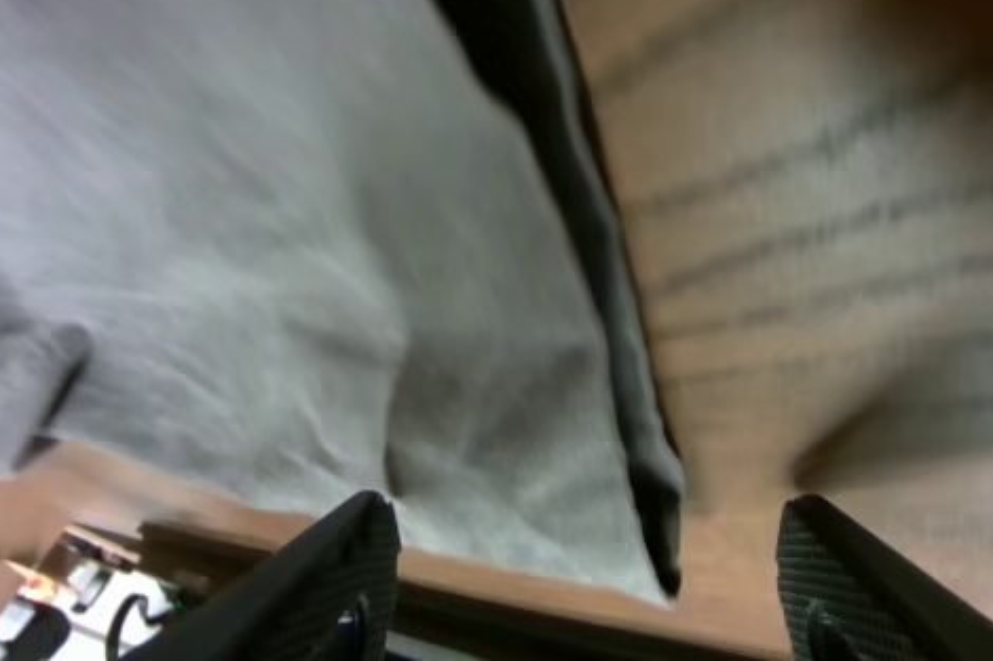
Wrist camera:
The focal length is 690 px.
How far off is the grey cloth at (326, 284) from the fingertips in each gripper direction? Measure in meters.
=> It's 0.04 m left, 0.03 m up and 0.02 m forward.
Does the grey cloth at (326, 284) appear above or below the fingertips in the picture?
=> In the picture, the grey cloth at (326, 284) is above the fingertips.
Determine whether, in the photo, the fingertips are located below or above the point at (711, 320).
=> In the photo, the fingertips are below the point at (711, 320).
